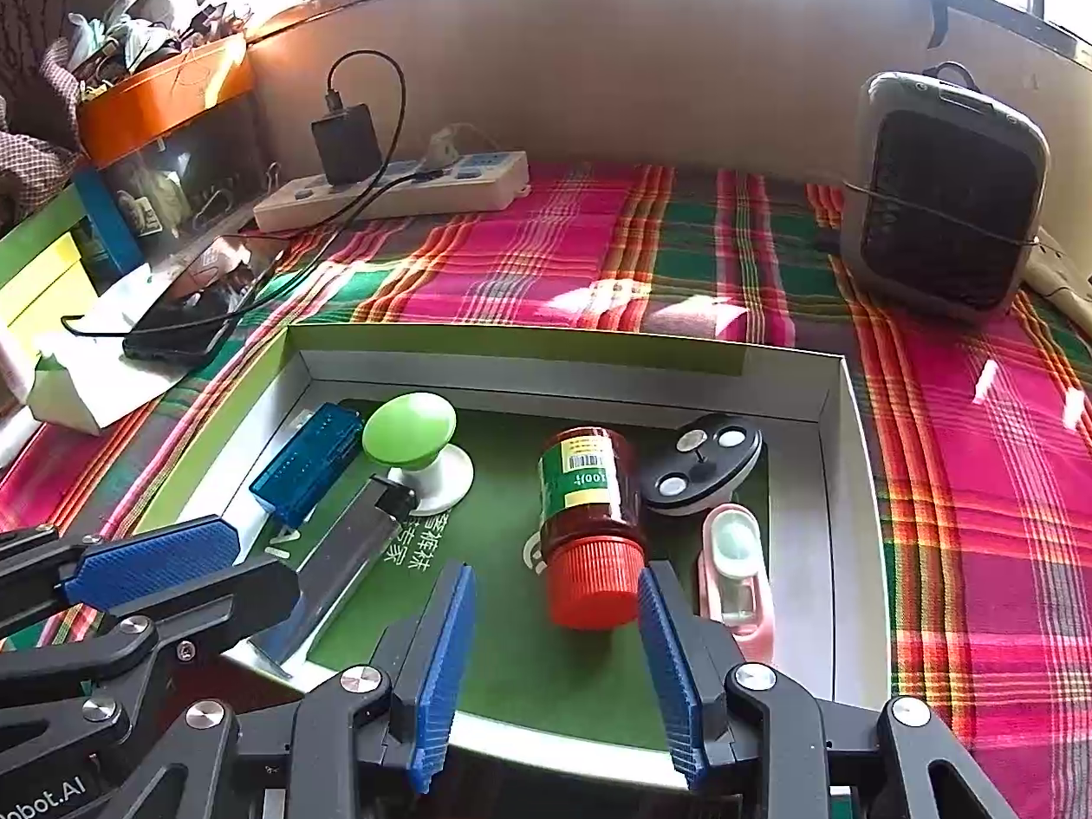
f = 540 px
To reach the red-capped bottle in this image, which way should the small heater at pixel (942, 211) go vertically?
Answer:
down
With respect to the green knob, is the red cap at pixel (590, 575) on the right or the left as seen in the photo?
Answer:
right
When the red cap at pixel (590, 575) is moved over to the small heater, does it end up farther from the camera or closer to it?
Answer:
farther
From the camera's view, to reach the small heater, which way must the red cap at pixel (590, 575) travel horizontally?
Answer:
right
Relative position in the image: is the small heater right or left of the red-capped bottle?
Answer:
right
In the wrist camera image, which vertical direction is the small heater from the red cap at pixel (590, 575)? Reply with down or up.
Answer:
up
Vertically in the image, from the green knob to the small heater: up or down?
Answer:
up
